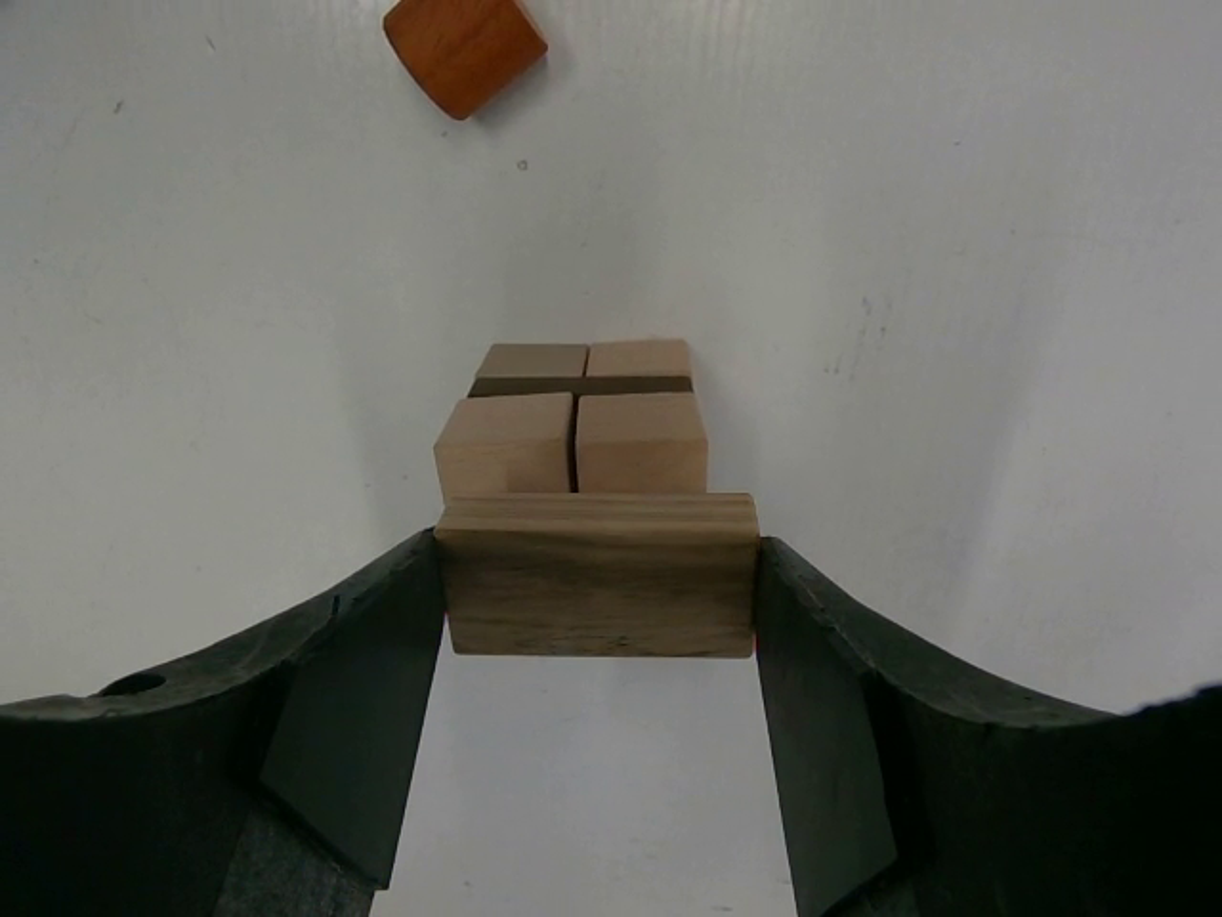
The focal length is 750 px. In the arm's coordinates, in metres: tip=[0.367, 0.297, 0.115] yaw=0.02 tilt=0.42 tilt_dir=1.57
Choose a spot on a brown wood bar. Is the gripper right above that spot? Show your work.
Brown wood bar: at (598, 575)
Going straight down, the gripper lands at: (599, 547)
Offset right in the picture ≈ 0.000 m
Offset up in the picture ≈ 0.000 m
Picture right, in the arm's axes = (cos(yaw), sin(yaw)) = (cos(0.02), sin(0.02)) = (1.000, 0.020)
Picture up, in the arm's axes = (-sin(yaw), cos(yaw)) = (-0.020, 1.000)
Move = offset right × picture right + offset up × picture up = 0.000 × (1.000, 0.020) + 0.000 × (-0.020, 1.000) = (0.000, 0.000) m
New position = tip + move = (0.367, 0.297) + (0.000, 0.000) = (0.367, 0.297) m
Length of the move = √(0.000² + 0.000²) = 0.000 m
Lined up (within 0.02 m)? 0.000 < 0.02, so yes
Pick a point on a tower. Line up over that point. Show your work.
Tower: at (573, 436)
Going straight down, the gripper lands at: (599, 547)
Offset right in the picture ≈ -0.008 m
Offset up in the picture ≈ 0.006 m
Picture right, in the arm's axes = (cos(yaw), sin(yaw)) = (cos(0.02), sin(0.02)) = (1.000, 0.020)
Picture up, in the arm's axes = (-sin(yaw), cos(yaw)) = (-0.020, 1.000)
Move = offset right × picture right + offset up × picture up = -0.008 × (1.000, 0.020) + 0.006 × (-0.020, 1.000) = (-0.008, 0.006) m
New position = tip + move = (0.367, 0.297) + (-0.008, 0.006) = (0.359, 0.303) m
Length of the move = √((-0.008)² + 0.006²) = 0.010 m
Lined up before moving (within 0.02 m)? 0.010 < 0.02, so yes
